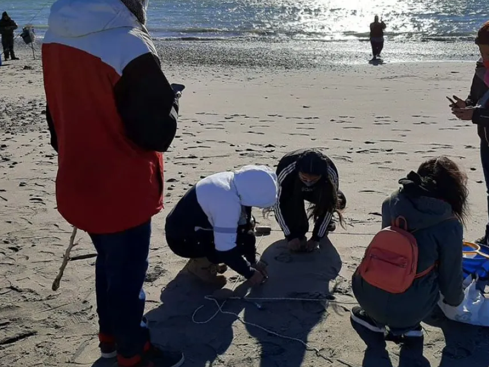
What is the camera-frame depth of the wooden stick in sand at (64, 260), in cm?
262.3
